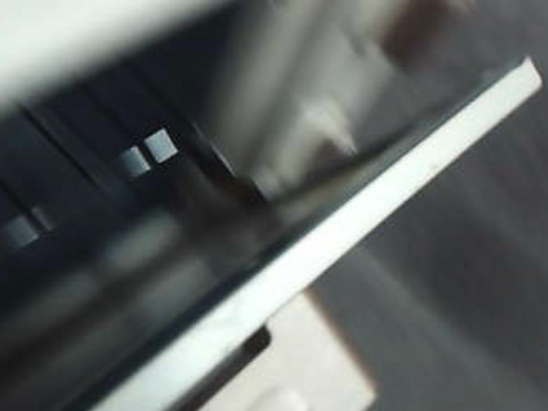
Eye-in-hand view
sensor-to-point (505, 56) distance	19.0 inches
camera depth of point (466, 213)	16.0 inches
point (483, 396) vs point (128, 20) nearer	Point (128, 20)
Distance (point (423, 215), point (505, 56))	5.5 inches
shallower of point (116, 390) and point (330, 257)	Point (116, 390)
